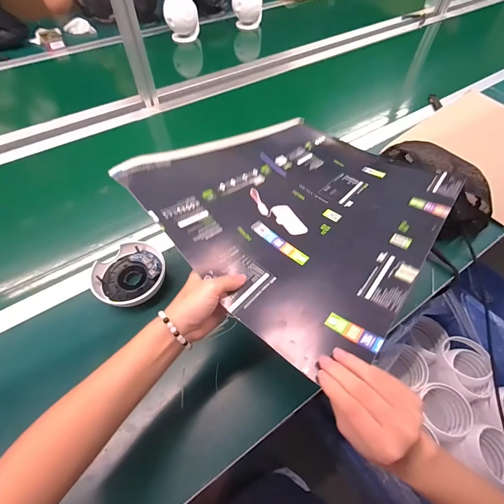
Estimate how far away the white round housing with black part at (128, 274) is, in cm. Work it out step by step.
Edge pixels: (91, 275), (165, 275)
Physical span ≈ 12.6 cm
Apparent span = 165 − 91 = 74 px
Focal length ≈ 280 px
Depth = focal length × physical span / apparent span = 280 × 12.6 / 74 = 47.7 cm
